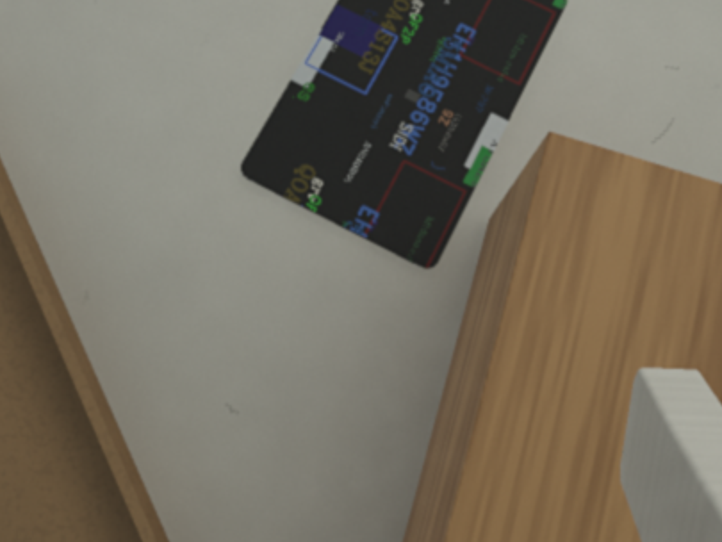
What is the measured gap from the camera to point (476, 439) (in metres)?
0.155

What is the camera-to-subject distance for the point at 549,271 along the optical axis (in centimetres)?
16.3

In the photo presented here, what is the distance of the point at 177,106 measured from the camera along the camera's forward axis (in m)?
0.227

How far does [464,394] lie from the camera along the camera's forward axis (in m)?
0.178

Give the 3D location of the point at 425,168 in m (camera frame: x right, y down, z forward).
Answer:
(0.016, -0.026, 0.227)

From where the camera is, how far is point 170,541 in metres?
0.204

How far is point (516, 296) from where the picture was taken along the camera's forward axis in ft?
0.530

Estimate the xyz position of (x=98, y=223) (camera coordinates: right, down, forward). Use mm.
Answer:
(-62, -11, 219)

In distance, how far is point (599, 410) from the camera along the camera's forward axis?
158 mm

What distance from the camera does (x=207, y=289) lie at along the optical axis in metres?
0.217
